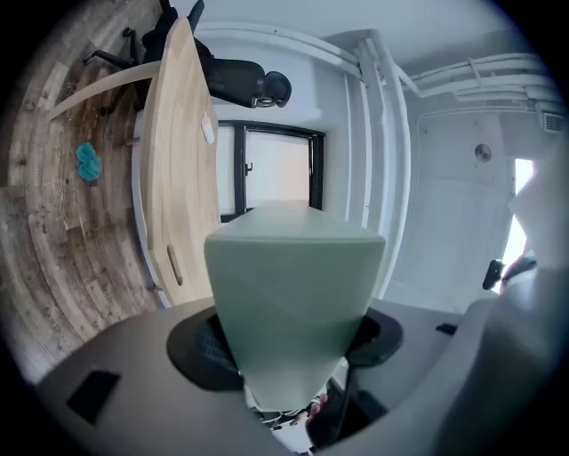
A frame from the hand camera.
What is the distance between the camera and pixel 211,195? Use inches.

approximately 25.9 in

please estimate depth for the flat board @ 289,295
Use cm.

approximately 5.6 cm

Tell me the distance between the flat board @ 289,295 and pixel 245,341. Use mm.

approximately 48 mm

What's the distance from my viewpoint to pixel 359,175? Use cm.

approximately 110.5 cm

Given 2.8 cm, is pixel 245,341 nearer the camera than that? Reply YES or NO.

NO

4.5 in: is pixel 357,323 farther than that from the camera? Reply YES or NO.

NO

